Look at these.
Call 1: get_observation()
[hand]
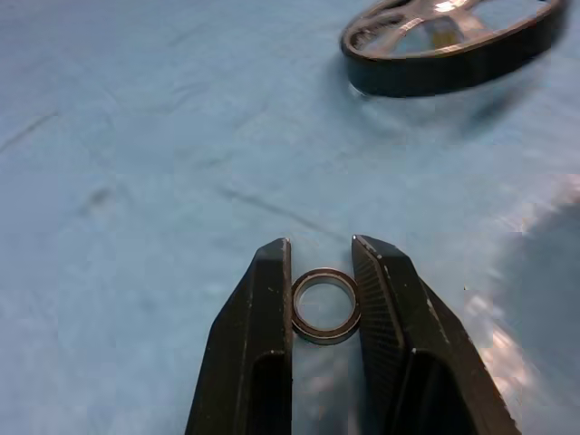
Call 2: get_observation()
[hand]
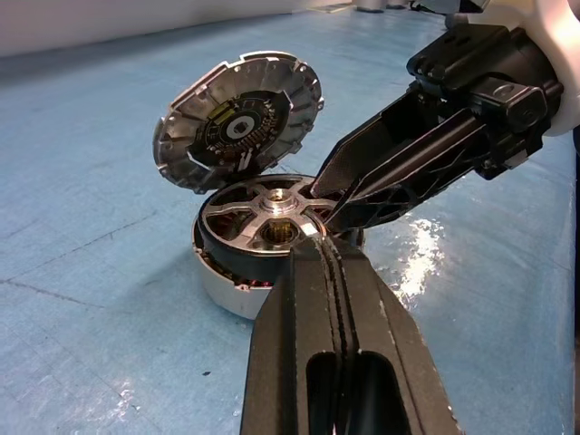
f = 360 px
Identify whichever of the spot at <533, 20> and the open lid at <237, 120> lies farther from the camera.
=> The open lid at <237, 120>
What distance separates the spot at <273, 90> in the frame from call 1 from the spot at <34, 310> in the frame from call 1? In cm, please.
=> 12.3 centimeters
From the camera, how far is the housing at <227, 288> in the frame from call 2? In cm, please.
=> 17.2 centimeters
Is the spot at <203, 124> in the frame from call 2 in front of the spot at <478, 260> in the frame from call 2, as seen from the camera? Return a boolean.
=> True
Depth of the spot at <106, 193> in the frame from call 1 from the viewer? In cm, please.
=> 13.6 centimeters
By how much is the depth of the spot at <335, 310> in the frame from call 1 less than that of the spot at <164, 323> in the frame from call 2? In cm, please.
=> 9.0 centimeters
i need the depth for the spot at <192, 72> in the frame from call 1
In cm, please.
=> 17.7 centimeters
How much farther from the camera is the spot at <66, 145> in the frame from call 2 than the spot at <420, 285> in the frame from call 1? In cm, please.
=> 25.2 centimeters
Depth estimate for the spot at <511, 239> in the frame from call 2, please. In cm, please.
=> 25.0 centimeters
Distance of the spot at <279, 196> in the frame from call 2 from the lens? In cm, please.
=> 17.9 centimeters
